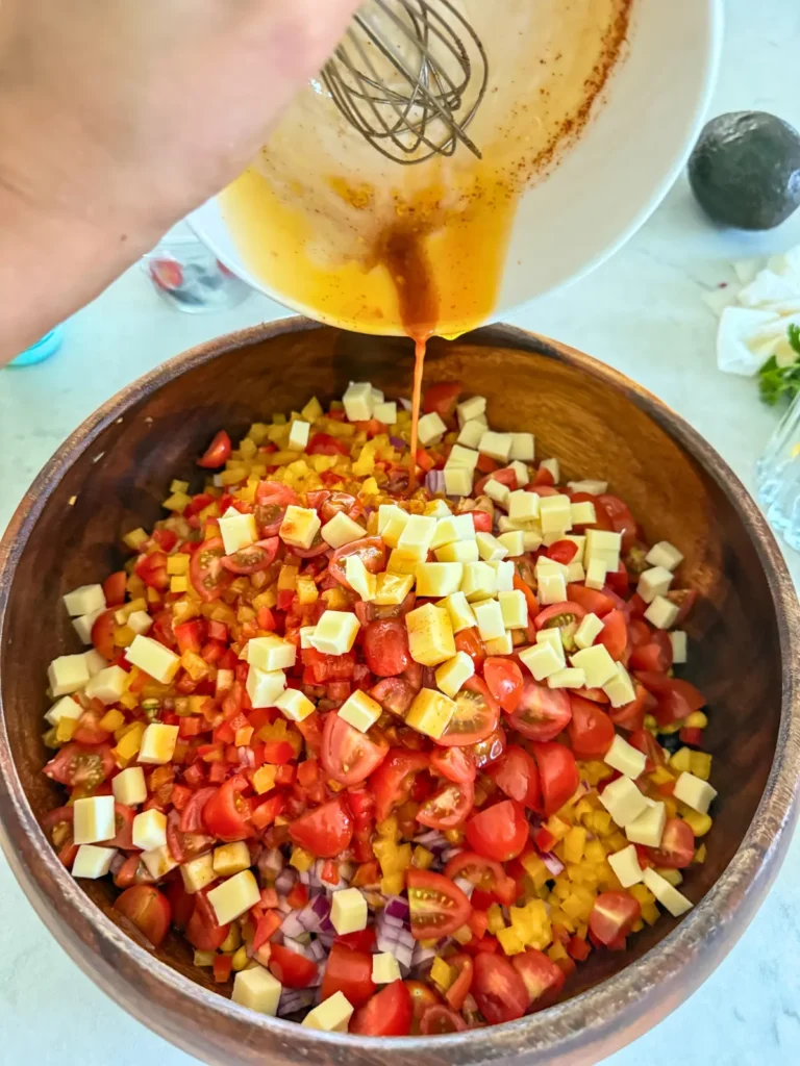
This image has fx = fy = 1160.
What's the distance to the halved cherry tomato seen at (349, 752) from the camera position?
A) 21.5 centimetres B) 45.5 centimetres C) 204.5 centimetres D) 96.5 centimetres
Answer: B)
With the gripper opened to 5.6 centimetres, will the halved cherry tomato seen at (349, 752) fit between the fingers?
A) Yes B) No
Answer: A)
